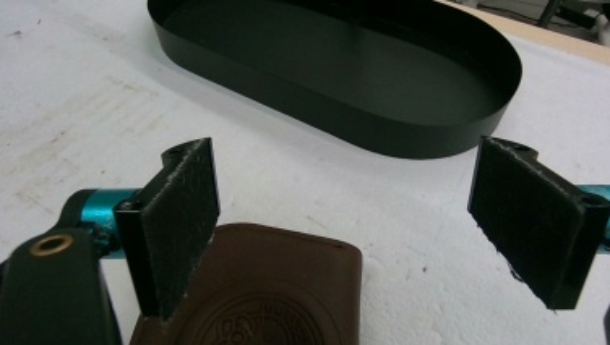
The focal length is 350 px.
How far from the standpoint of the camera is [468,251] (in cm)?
17.9

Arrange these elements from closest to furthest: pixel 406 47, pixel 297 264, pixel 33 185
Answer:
pixel 297 264
pixel 33 185
pixel 406 47

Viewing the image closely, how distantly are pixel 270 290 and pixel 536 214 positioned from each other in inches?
3.82

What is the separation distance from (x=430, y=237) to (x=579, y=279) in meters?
0.112

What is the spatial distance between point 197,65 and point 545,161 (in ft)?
0.815

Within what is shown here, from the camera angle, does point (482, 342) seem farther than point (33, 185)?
No

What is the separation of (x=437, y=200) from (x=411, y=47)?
0.521ft

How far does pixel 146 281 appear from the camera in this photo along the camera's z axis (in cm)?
7.4

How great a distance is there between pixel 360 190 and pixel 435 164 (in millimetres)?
53

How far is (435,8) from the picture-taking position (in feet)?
0.953

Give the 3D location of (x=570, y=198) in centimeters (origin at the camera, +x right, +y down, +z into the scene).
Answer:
(5.6, 0.5, 7.2)

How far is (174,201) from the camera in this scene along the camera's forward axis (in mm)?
83

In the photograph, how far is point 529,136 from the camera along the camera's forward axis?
23.4 centimetres

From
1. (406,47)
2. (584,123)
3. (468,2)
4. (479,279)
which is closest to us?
(479,279)

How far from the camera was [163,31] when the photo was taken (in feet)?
0.863

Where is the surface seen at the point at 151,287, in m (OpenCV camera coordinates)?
(-0.032, 0.024, 0.074)

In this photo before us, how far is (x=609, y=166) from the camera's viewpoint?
8.59 inches

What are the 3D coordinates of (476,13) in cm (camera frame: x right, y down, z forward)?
(17.9, -16.6, 36.3)

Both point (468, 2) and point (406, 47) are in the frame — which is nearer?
point (406, 47)

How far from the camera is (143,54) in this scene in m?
0.289

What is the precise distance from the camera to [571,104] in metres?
0.256

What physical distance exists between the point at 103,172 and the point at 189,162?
14.9 cm

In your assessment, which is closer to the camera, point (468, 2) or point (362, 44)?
point (362, 44)
